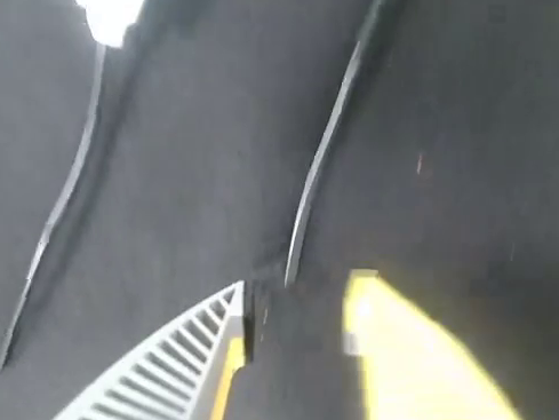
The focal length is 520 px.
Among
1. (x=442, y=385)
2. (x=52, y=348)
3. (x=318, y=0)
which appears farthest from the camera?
(x=52, y=348)

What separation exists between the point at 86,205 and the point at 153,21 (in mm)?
67

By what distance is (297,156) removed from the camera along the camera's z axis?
178 mm

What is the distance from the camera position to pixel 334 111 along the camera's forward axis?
0.574 ft

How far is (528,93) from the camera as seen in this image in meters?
0.171

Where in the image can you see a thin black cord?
(333, 132)

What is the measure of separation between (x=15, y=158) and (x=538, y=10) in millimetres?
181

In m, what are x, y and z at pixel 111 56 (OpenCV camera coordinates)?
(-0.057, -0.052, 0.176)

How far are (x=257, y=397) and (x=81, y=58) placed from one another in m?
0.135

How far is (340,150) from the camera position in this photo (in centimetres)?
17.7

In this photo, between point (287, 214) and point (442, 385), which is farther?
point (287, 214)

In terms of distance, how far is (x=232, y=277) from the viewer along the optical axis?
0.609 ft

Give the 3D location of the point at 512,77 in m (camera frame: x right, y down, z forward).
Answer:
(0.075, -0.043, 0.170)

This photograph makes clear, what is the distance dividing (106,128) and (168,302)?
6.5 cm

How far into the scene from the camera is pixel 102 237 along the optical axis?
186mm

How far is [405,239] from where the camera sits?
0.592ft

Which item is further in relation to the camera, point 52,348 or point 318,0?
point 52,348

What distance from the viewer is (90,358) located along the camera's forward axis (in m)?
0.193
